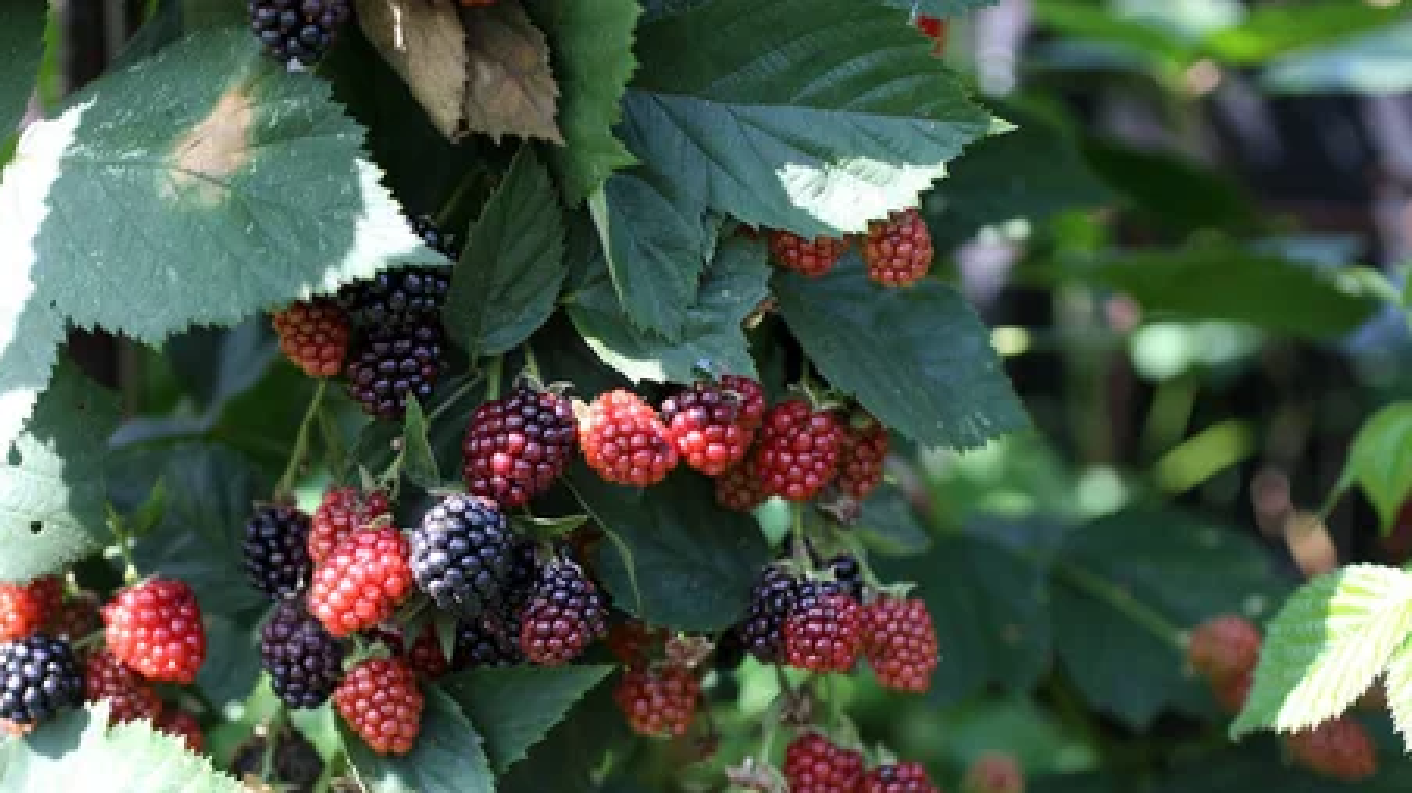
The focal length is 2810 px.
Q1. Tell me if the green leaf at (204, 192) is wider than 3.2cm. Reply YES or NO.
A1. YES

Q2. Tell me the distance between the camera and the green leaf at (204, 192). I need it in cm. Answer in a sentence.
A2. The green leaf at (204, 192) sits 45.1cm from the camera.

